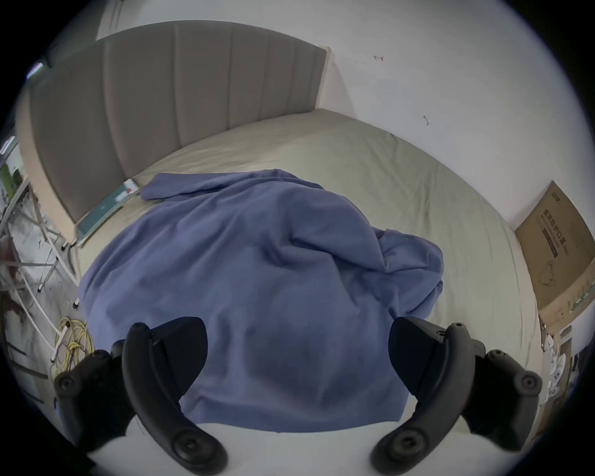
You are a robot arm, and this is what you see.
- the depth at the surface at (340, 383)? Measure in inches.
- 4.7 inches
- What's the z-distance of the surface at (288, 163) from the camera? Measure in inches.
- 13.2 inches
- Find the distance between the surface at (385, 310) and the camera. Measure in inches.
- 6.3 inches
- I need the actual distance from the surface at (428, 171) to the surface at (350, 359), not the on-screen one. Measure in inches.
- 26.4 inches
